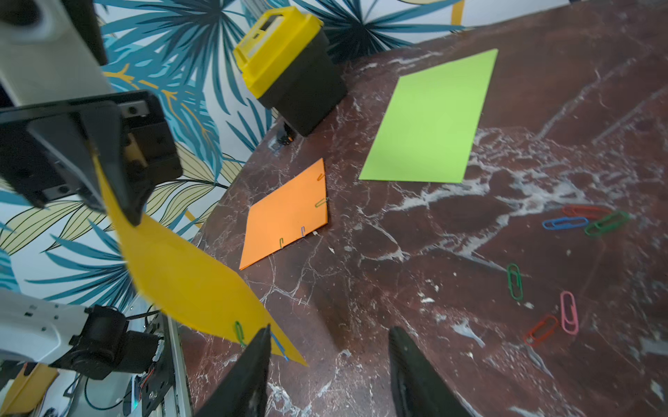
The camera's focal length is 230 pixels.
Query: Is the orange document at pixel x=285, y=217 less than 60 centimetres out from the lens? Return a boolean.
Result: true
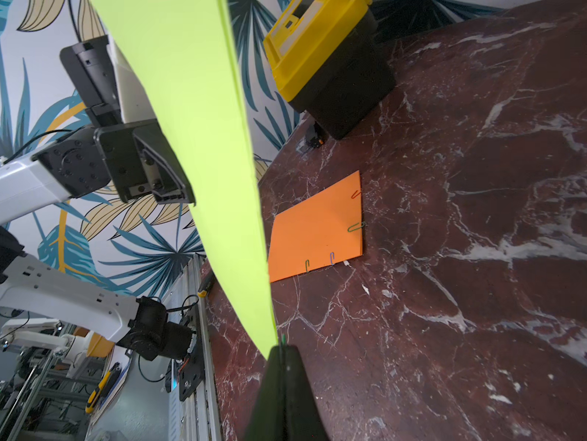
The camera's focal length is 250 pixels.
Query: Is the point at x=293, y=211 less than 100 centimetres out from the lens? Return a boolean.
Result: true
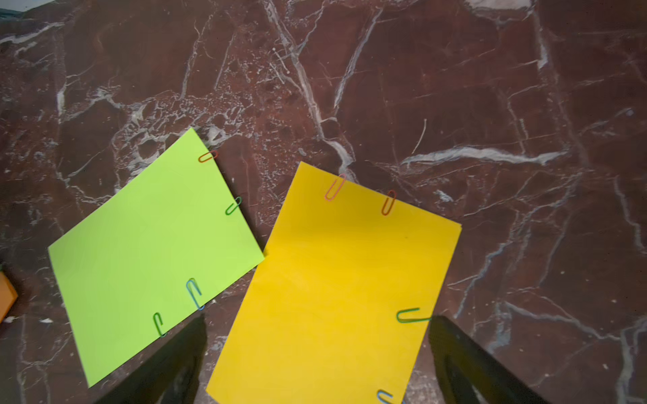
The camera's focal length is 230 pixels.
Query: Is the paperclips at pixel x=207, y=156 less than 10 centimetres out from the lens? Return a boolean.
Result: false
